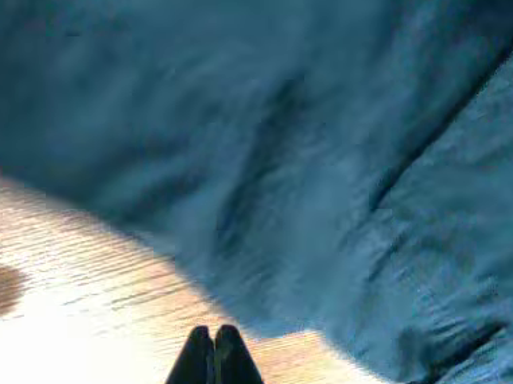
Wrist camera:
Do you know how far the fingertips are from the navy garment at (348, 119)?
=> roughly 0.122 m
